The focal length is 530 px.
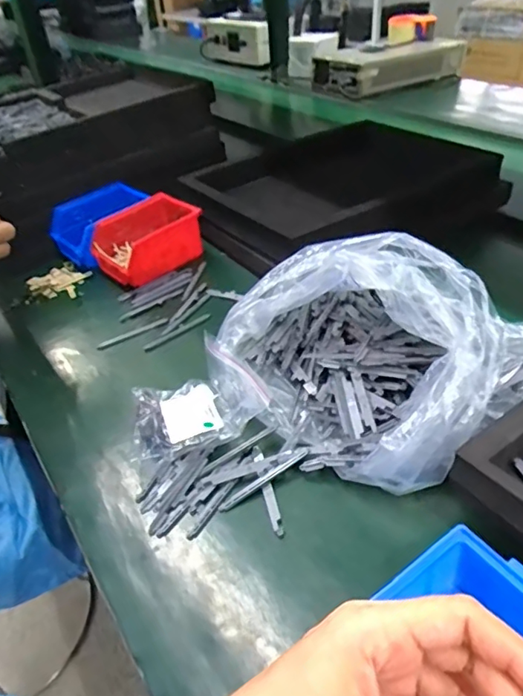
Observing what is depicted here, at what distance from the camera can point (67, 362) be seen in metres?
0.65

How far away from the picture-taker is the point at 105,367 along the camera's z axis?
62.3cm

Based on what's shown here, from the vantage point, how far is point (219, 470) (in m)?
0.48

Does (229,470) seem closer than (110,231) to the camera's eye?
Yes

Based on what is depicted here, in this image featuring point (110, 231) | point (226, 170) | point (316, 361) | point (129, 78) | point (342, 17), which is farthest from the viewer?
point (342, 17)

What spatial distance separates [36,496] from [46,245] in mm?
371

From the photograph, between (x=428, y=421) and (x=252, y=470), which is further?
(x=252, y=470)

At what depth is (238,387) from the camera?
1.676 feet

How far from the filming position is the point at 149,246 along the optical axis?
71.3 cm

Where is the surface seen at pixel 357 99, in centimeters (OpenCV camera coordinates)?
(25.6, -66.4, 139.8)

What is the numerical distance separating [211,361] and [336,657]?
1.202 ft

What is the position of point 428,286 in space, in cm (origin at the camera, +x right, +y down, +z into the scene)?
(14.2, -5.3, 44.8)

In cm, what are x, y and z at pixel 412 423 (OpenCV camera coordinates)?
(11.9, 5.9, 41.2)

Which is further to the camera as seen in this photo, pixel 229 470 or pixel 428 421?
pixel 229 470

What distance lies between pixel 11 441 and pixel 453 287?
0.65 m

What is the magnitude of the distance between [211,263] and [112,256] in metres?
0.15

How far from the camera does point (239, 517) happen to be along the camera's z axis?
1.462 ft

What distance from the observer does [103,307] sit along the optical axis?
72.5cm

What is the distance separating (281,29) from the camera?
1.50 metres

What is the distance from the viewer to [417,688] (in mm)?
219

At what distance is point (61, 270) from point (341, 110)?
978 mm

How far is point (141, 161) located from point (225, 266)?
25.8 centimetres

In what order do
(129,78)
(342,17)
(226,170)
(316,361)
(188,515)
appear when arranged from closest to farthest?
(188,515) < (316,361) < (226,170) < (129,78) < (342,17)
